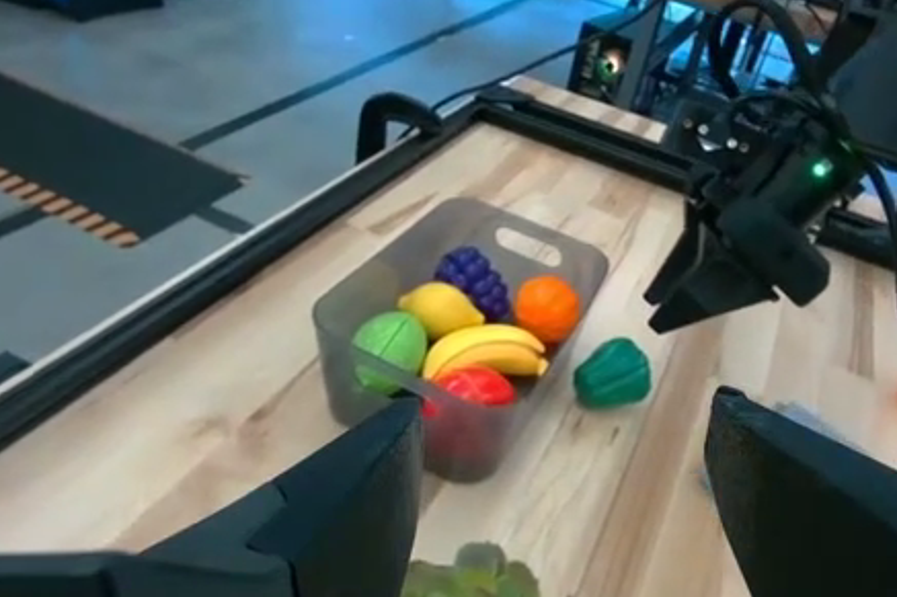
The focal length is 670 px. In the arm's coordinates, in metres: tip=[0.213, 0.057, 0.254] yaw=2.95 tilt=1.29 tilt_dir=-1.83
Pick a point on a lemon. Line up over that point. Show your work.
Lemon: at (444, 310)
Where the gripper would land: below the picture
Gap right in the picture ≈ -0.007 m
Gap up in the picture ≈ 0.310 m
Picture right, in the arm's axes = (cos(yaw), sin(yaw)) = (cos(2.95), sin(2.95)) = (-0.982, 0.190)
Picture up, in the arm's axes = (-sin(yaw), cos(yaw)) = (-0.190, -0.982)
Move = gap right × picture right + gap up × picture up = -0.007 × (-0.982, 0.190) + 0.310 × (-0.190, -0.982) = (-0.052, -0.306) m
New position = tip + move = (0.213, 0.057) + (-0.052, -0.306) = (0.161, -0.249) m
Length of the move = √((-0.052)² + (-0.306)²) = 0.310 m
Lined up to begin with (within 0.02 m)? 0.310 ≥ 0.02, so no
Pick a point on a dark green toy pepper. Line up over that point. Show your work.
Dark green toy pepper: at (612, 376)
Where the gripper would land: below the picture
Gap right in the picture ≈ 0.115 m
Gap up in the picture ≈ 0.270 m
Picture right, in the arm's axes = (cos(yaw), sin(yaw)) = (cos(2.95), sin(2.95)) = (-0.982, 0.190)
Picture up, in the arm's axes = (-sin(yaw), cos(yaw)) = (-0.190, -0.982)
Move = gap right × picture right + gap up × picture up = 0.115 × (-0.982, 0.190) + 0.270 × (-0.190, -0.982) = (-0.164, -0.243) m
New position = tip + move = (0.213, 0.057) + (-0.164, -0.243) = (0.049, -0.186) m
Length of the move = √((-0.164)² + (-0.243)²) = 0.293 m
Lined up to begin with (within 0.02 m)? 0.293 ≥ 0.02, so no
